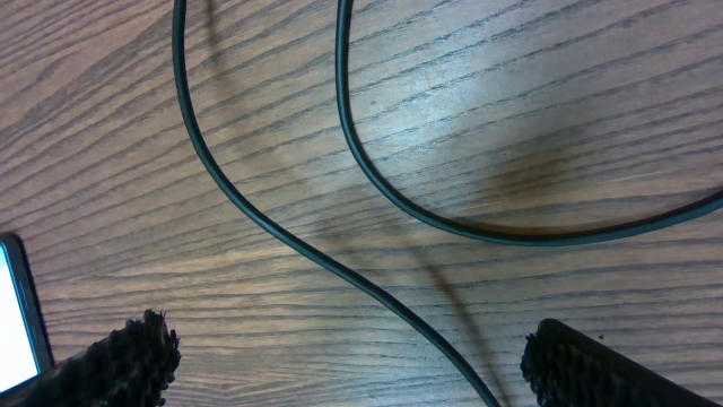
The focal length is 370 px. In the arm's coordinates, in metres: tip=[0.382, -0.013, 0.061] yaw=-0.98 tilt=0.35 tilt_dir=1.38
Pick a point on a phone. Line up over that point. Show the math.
Phone: at (26, 356)
Going straight down, the gripper lands at: (398, 253)
Error right in the image ~ -0.234 m
Error up in the image ~ -0.086 m
Image right, in the arm's axes = (cos(yaw), sin(yaw)) = (cos(-0.98), sin(-0.98)) = (0.557, -0.830)
Image up, in the arm's axes = (-sin(yaw), cos(yaw)) = (0.830, 0.557)
Move = error right * image right + error up * image up = -0.234 * (0.557, -0.830) + (-0.086) * (0.830, 0.557) = (-0.202, 0.146) m
Goal = tip + move = (0.382, -0.013) + (-0.202, 0.146) = (0.180, 0.133) m
Length of the move = sqrt((-0.202)**2 + 0.146**2) = 0.249 m
Lined up before the move (within 0.02 m)? 0.249 >= 0.02, so no
